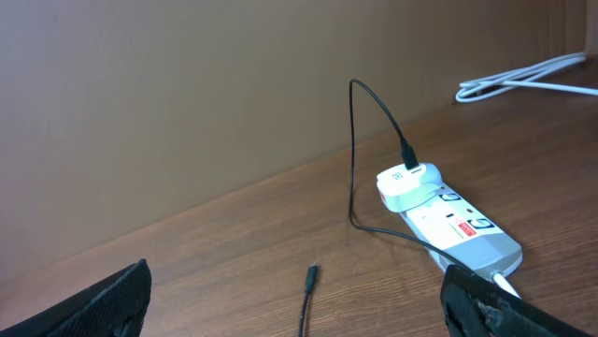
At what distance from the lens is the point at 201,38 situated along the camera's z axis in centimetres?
53.4

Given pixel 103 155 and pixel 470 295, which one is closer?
pixel 470 295

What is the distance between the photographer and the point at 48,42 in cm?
52.4

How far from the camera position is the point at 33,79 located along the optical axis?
0.55 metres

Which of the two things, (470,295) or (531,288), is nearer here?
(470,295)

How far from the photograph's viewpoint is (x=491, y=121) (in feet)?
1.61

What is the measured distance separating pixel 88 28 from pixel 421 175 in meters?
0.59

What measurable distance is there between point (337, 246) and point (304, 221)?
89 millimetres

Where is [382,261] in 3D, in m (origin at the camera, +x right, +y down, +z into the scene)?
(0.095, 0.103, 0.331)

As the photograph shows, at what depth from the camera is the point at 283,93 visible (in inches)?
22.90

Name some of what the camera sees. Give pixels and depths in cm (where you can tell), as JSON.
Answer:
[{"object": "plain brown wall", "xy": [187, 94], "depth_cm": 57.2}, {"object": "loose white cable", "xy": [505, 83]}]

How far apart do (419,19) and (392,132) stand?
0.21 m

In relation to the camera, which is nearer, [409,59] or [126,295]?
[126,295]

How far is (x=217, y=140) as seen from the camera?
61.5 centimetres

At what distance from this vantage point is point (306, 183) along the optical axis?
56.0cm

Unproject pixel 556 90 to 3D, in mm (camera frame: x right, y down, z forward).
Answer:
(427, -127, 491)

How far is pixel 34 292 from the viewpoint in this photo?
62.5cm

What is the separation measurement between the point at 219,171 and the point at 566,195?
0.56 meters
